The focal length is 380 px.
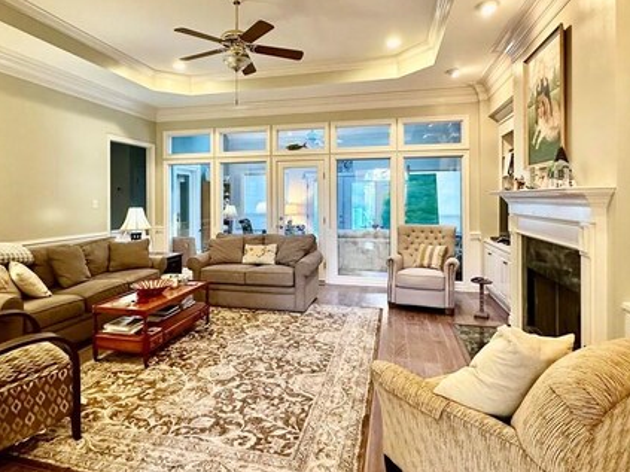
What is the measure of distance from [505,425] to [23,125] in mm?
5371

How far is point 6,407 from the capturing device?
199 centimetres

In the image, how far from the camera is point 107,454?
7.12 feet

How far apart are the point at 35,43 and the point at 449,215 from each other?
5.76 m

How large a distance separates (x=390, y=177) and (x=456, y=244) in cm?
141

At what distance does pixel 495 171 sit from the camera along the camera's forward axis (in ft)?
18.7

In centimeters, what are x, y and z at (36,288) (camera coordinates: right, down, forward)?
(-260, 47, 347)

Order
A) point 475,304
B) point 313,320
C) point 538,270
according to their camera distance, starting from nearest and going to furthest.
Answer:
point 538,270
point 313,320
point 475,304

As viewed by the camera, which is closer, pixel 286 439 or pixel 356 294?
pixel 286 439

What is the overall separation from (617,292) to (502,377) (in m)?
1.27

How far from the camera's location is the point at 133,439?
2301 millimetres

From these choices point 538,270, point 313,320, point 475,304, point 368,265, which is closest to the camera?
point 538,270

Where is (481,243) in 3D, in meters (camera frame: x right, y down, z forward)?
(2.45, 0.07, 5.90)

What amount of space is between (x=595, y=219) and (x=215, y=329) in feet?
11.2

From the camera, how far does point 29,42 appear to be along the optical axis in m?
3.60

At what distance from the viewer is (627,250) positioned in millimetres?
2292

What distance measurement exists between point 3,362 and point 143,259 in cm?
292

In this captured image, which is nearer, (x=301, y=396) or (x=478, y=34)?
(x=301, y=396)

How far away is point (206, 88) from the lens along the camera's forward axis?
18.7 feet

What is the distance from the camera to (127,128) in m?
6.03

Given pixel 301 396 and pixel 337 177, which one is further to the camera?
pixel 337 177

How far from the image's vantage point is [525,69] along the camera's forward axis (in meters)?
3.55

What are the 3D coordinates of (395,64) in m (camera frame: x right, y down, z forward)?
(1.08, -2.36, 5.09)
